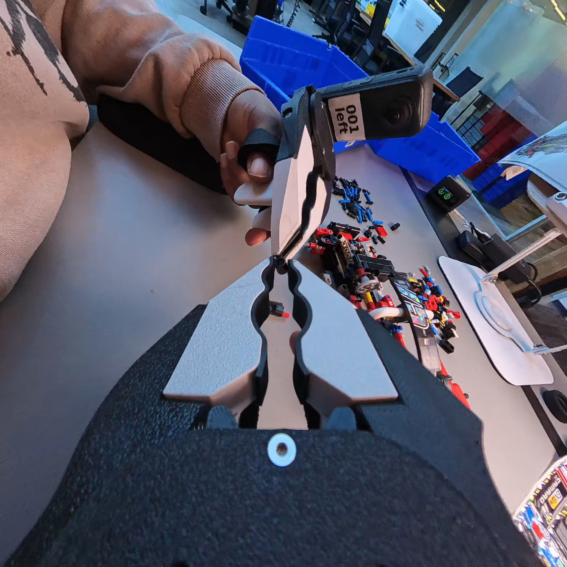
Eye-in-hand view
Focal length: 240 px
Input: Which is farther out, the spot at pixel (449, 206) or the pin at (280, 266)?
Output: the spot at pixel (449, 206)
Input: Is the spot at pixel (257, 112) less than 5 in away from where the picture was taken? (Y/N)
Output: N
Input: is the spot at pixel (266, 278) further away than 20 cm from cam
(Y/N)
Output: N
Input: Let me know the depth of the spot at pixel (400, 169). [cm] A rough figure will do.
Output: 62 cm
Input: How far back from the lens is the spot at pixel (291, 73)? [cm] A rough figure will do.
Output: 49 cm
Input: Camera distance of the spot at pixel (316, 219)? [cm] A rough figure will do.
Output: 19 cm
